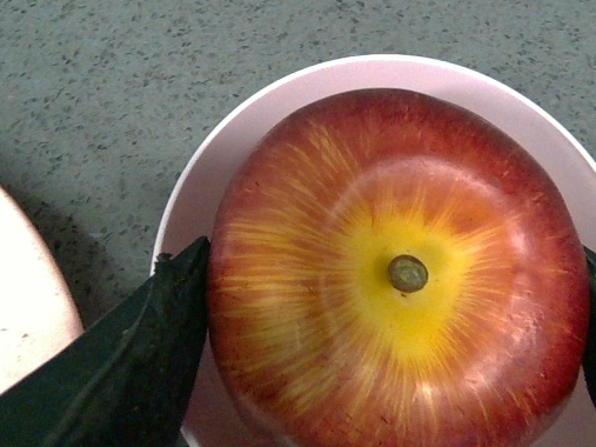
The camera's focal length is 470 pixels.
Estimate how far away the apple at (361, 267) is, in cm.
8.2
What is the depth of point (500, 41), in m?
0.201
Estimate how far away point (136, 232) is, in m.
0.150
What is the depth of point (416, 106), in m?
0.087
